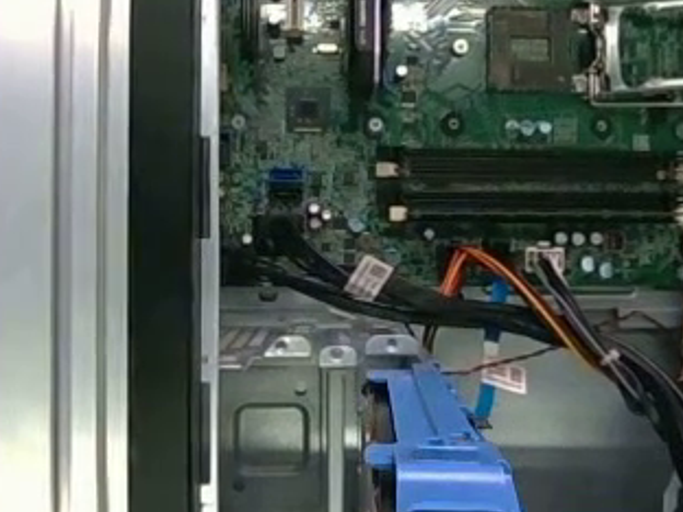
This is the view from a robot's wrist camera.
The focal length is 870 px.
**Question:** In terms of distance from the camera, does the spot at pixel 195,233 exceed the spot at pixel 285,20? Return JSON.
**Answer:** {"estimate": false}

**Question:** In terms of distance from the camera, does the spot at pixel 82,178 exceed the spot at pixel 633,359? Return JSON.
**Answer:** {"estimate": true}

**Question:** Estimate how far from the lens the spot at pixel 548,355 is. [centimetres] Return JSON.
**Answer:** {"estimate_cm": 44.7}

